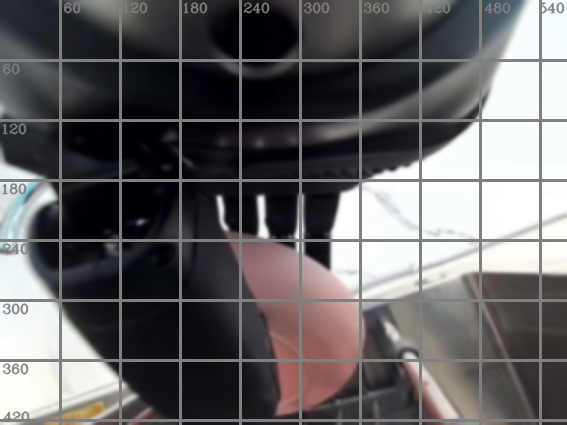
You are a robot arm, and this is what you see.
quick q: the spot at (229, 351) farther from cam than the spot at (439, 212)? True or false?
False.
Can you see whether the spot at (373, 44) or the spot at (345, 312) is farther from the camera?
The spot at (345, 312) sits farther back.
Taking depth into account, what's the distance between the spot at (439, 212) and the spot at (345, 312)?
About 356 mm.
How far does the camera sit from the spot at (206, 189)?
74 mm, roughly.
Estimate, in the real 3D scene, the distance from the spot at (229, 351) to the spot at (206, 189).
Estimated: 43 mm.
